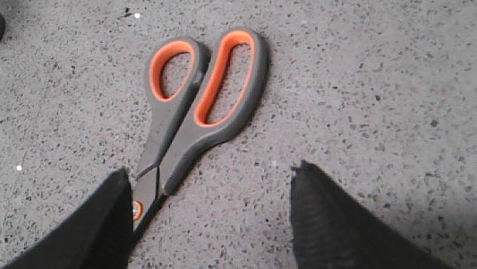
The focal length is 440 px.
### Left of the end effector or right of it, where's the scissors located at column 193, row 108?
left

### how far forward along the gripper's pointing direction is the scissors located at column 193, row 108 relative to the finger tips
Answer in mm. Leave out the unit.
123

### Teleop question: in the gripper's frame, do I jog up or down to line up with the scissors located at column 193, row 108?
down

